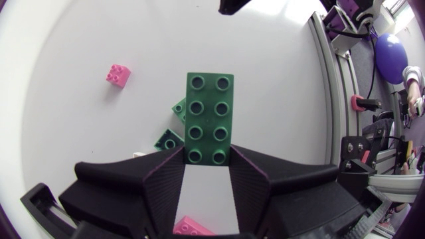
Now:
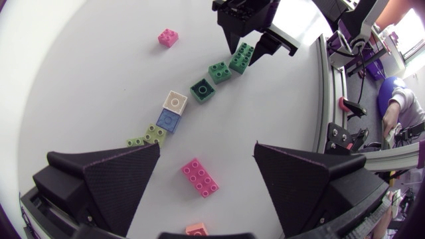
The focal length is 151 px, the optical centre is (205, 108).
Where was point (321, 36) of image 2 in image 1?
[313, 15]
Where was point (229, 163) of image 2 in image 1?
[224, 215]
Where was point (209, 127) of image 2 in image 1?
[191, 183]
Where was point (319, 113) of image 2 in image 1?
[328, 121]
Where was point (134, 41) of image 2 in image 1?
[87, 87]
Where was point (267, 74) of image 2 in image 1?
[254, 90]
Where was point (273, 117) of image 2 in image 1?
[271, 149]
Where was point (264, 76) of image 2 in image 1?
[251, 94]
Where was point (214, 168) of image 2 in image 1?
[209, 222]
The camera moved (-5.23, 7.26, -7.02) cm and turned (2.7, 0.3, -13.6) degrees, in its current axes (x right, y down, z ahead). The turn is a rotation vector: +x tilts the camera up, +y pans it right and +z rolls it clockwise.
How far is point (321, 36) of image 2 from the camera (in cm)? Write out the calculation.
Match in image 1: (313, 15)
Lens distortion: too large to triangulate
Estimated depth ≈ 30.5 cm
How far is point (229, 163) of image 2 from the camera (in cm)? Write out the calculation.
Match in image 1: (224, 215)
Lens distortion: too large to triangulate
Estimated depth ≈ 24.2 cm
